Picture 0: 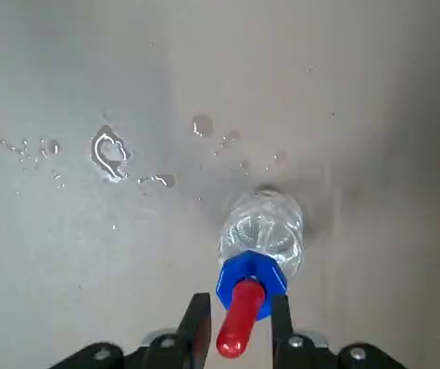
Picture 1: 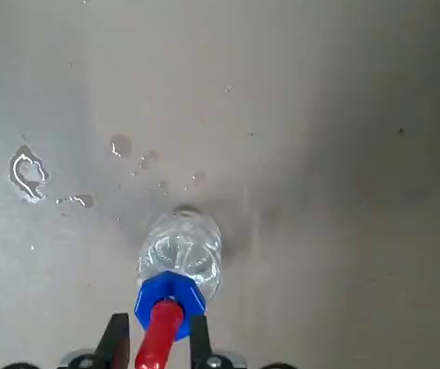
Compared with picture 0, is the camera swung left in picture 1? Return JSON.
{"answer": "no"}
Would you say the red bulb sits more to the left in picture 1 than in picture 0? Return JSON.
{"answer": "yes"}
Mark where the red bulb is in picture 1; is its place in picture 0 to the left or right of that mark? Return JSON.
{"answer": "right"}
